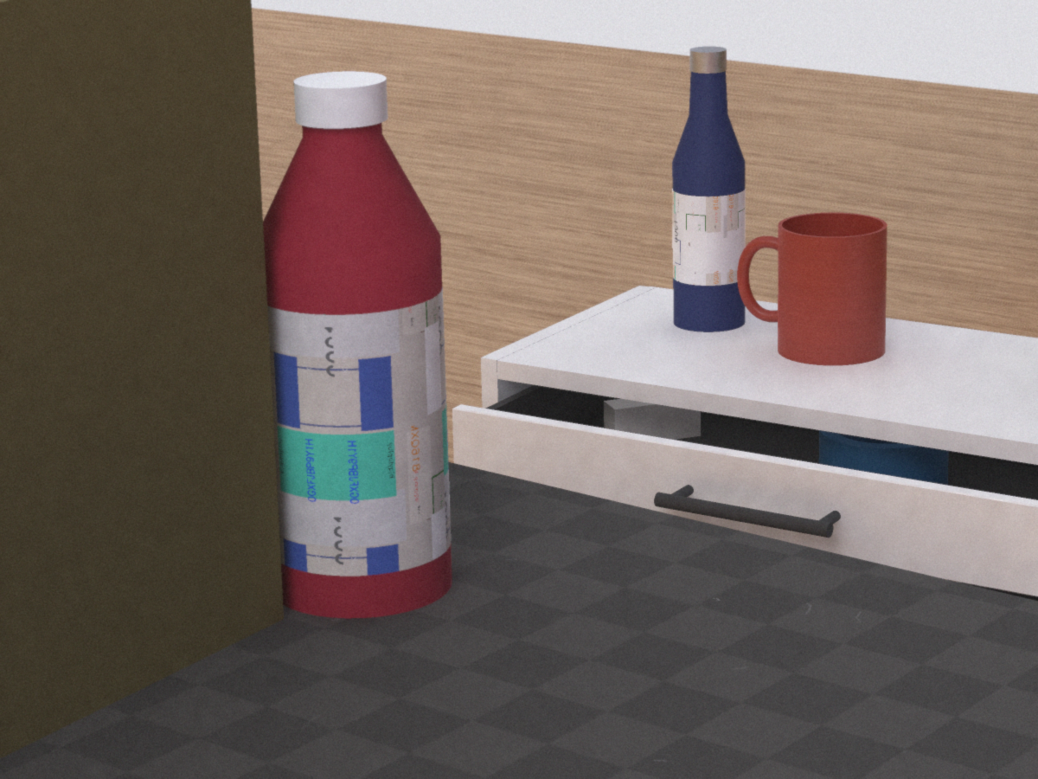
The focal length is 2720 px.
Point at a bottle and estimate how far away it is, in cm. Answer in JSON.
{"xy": [356, 364], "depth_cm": 87.7}
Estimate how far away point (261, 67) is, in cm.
605.8
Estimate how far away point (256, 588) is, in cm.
88.8
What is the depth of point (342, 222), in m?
0.869
